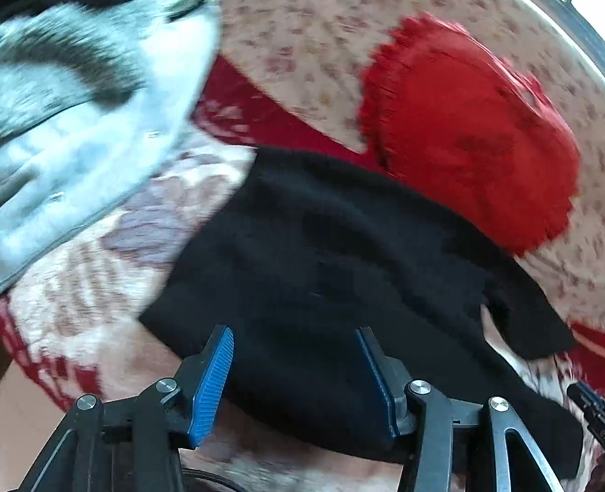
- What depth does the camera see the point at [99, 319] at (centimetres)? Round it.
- I'd say 16 cm.
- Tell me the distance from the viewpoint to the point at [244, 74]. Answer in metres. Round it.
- Maybe 0.36 m.
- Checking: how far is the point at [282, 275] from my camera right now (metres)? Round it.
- Around 0.21 m.
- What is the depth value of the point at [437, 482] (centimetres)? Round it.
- It's 4 cm away.
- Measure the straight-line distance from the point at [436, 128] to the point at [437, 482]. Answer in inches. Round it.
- roughly 16 in
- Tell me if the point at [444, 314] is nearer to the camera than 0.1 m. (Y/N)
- N
